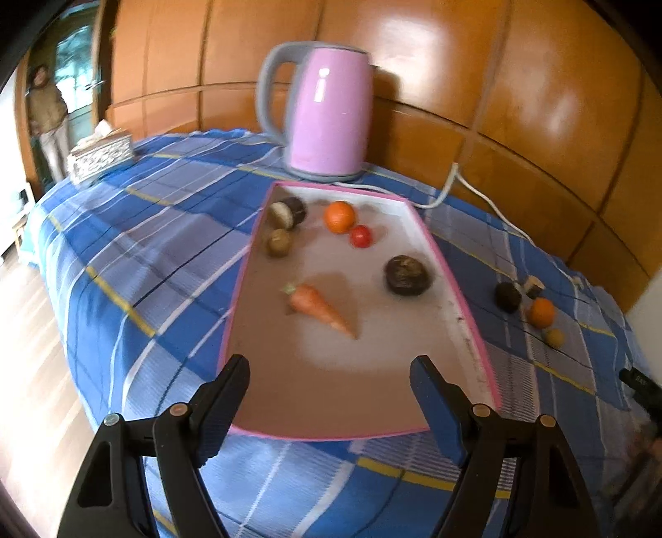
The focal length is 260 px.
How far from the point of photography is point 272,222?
283 mm

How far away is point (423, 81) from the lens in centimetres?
37.1

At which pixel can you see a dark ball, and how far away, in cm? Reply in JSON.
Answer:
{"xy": [508, 296], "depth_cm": 26.1}

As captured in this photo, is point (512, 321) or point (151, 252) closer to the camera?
point (151, 252)

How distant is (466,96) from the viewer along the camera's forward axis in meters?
0.355

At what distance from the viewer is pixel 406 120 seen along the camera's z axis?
446 mm

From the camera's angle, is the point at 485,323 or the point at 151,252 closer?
the point at 151,252

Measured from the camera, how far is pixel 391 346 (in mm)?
200

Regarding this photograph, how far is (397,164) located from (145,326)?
1.842 ft

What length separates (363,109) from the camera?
33.9 centimetres

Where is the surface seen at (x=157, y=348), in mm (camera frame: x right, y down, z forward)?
(-136, 47, 164)

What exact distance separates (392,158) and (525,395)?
0.524m

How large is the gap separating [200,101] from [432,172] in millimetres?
725

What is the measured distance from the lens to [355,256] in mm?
273

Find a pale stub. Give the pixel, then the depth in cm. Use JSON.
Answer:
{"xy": [534, 286], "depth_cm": 29.8}

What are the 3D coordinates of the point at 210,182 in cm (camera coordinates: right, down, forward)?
(-20.0, -17.9, 37.1)

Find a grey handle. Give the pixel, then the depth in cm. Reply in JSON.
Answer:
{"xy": [263, 93], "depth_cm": 29.9}

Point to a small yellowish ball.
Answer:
(555, 337)

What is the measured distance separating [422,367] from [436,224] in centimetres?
33.6

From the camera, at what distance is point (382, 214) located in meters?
0.351

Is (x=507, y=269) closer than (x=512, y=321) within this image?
No
